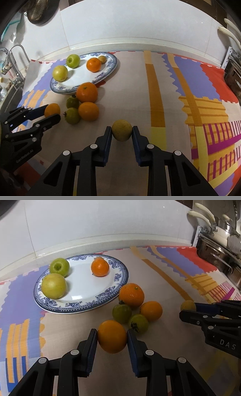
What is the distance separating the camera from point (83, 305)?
0.555 feet

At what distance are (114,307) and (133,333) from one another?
60 millimetres

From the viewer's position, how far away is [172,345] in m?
0.139

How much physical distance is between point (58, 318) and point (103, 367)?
108 mm

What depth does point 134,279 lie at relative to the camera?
24.4cm

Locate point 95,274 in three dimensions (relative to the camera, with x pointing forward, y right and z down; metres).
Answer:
(0.228, -0.052, -0.051)

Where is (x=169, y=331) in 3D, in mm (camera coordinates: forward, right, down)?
(156, 78, 52)

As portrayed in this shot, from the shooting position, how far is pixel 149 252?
1.211 feet

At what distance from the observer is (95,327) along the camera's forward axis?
0.155 metres

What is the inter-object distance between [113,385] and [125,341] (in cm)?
6.0

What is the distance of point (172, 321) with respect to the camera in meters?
0.170

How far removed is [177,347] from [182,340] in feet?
0.054

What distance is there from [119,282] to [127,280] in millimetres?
32

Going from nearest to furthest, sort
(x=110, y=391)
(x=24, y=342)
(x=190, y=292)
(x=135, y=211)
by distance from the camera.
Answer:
(x=110, y=391), (x=24, y=342), (x=190, y=292), (x=135, y=211)

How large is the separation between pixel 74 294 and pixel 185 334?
213 millimetres

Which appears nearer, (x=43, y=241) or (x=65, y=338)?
(x=65, y=338)

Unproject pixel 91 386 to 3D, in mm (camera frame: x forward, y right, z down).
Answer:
(96, -32, 105)

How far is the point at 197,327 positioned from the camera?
0.161m

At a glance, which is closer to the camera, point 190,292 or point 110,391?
point 110,391

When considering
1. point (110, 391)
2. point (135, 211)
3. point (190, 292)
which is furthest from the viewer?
point (135, 211)

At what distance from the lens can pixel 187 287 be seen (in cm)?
24.1

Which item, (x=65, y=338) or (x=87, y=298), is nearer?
(x=65, y=338)

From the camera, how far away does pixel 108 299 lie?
17.8 centimetres
